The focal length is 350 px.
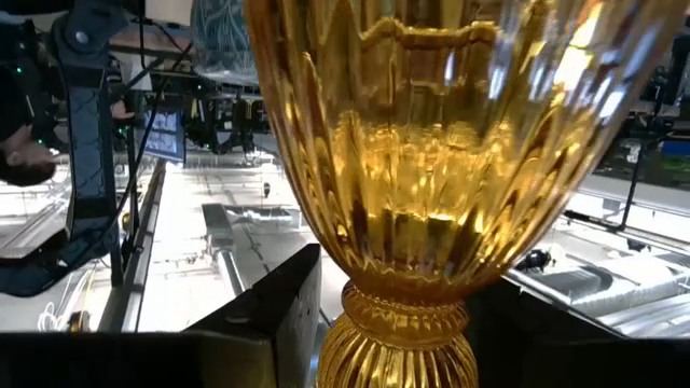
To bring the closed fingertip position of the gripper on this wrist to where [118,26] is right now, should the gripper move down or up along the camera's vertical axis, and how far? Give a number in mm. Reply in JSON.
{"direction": "up", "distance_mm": 239}

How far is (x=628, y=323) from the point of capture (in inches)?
112.70

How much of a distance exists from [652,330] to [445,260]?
381.5 cm

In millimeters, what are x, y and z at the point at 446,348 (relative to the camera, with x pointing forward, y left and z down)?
(78, -22, 34)

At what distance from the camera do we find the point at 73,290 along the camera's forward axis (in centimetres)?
316.3

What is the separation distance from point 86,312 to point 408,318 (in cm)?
369.9

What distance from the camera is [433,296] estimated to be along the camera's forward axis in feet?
0.246

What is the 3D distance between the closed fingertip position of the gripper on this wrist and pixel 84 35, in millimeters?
511

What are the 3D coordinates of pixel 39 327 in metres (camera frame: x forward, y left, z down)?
(2.776, 2.476, 1.037)

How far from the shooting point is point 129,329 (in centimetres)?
214.6

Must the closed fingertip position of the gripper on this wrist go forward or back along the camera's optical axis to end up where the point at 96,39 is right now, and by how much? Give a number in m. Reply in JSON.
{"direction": "forward", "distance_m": 0.325}

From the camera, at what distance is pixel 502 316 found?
0.214ft

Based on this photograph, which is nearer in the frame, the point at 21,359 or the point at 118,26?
the point at 21,359

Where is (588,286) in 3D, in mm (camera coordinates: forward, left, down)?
(3310, -2301, 844)

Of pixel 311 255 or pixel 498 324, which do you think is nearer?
pixel 498 324

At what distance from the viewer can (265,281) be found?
73 millimetres

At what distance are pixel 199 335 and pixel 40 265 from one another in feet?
1.905

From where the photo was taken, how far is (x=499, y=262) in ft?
0.239

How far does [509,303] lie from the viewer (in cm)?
6.7

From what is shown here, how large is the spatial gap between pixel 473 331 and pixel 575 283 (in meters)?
4.014

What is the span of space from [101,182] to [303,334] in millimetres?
528

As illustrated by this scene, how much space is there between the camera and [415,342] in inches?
3.00

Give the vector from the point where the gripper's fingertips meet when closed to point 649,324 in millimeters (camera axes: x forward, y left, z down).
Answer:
(2739, -2477, 1028)

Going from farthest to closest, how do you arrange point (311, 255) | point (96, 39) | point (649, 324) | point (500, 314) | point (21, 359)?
point (649, 324)
point (96, 39)
point (311, 255)
point (500, 314)
point (21, 359)

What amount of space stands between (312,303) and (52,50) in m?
0.533

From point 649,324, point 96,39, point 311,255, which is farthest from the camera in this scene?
point 649,324

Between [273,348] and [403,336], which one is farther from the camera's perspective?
[403,336]
